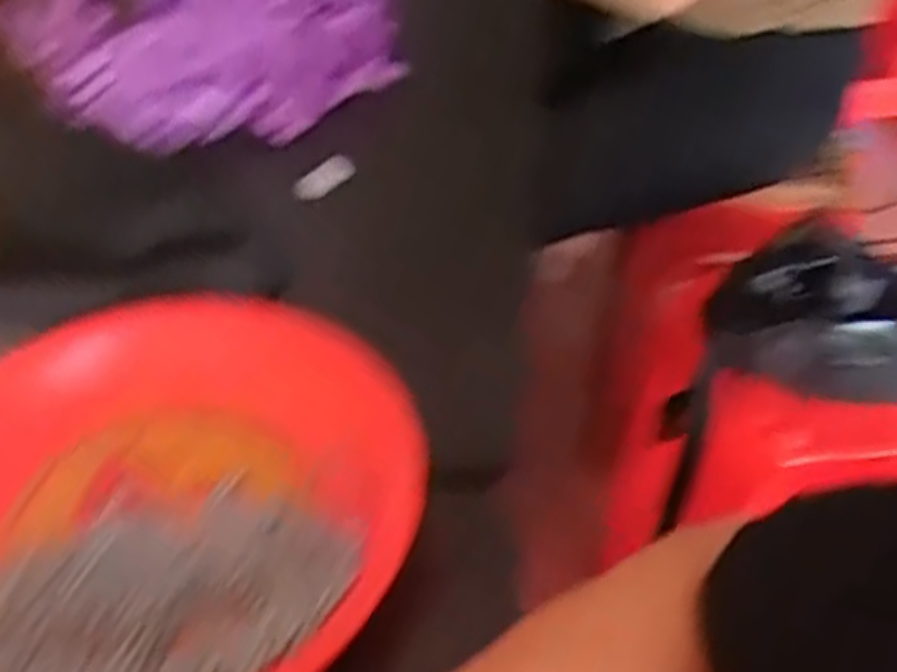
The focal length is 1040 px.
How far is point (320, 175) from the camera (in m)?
0.65
